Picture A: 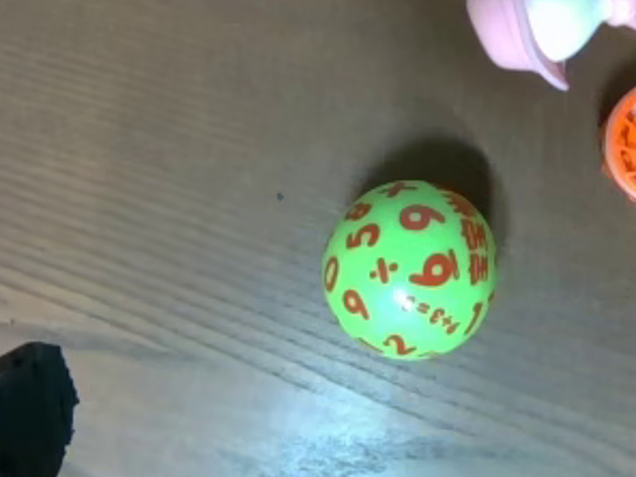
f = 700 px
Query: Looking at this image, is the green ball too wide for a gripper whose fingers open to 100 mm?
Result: No
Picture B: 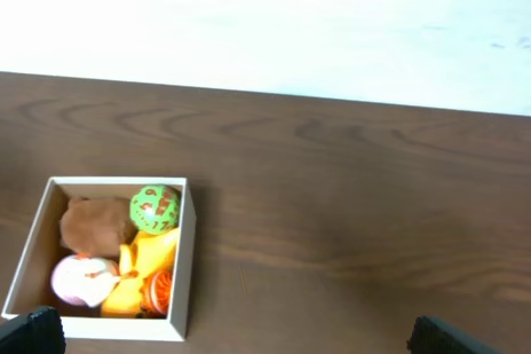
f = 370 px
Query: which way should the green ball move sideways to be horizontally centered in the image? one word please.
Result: right
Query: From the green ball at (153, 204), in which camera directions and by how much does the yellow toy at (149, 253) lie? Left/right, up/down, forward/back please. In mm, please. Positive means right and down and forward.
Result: (-8, 62, 10)
